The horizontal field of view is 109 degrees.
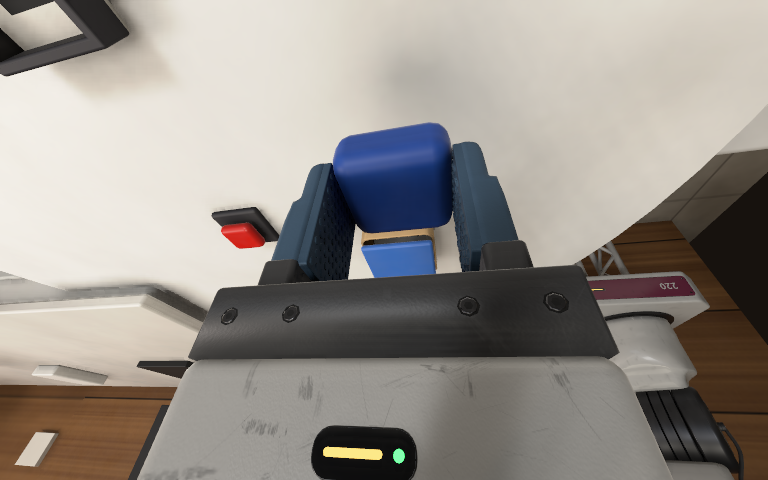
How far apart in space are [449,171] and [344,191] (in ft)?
0.149

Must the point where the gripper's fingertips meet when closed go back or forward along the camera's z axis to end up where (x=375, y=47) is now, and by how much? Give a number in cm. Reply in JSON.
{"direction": "forward", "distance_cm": 7.4}

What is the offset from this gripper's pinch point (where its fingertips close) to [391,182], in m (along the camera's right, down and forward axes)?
(-0.003, 0.001, -0.015)

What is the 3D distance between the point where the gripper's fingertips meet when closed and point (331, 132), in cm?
16.1

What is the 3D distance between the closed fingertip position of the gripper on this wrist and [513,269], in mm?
75

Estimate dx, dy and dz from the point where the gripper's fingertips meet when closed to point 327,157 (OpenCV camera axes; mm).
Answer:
(-64, -59, 153)

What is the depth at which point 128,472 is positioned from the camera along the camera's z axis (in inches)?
48.21

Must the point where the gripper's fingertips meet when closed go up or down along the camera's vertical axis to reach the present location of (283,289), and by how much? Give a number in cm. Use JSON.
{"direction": "down", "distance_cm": 3.8}

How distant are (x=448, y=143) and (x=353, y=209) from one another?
2.00 inches

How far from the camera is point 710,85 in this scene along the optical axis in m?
0.213

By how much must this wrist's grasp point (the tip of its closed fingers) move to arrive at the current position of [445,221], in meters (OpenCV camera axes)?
(0.023, 0.016, 0.004)

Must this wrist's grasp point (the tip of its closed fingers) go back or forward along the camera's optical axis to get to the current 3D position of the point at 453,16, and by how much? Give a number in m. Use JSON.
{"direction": "forward", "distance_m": 0.057}

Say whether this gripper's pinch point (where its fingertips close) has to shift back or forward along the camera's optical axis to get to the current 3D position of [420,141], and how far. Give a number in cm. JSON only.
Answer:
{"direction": "back", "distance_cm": 2.4}

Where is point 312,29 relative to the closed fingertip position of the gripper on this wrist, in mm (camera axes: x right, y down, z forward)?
(-57, -124, 66)

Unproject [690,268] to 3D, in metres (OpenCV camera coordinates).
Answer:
(1.385, 0.129, 1.248)

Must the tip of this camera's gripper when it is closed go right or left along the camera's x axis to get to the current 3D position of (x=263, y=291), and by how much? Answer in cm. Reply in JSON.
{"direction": "left", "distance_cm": 3.9}

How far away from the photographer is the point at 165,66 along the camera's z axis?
21.9 centimetres

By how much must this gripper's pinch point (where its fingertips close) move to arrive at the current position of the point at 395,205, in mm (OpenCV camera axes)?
(-1, 9, -5)

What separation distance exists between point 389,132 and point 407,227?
46 mm

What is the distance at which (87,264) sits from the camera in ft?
1.587
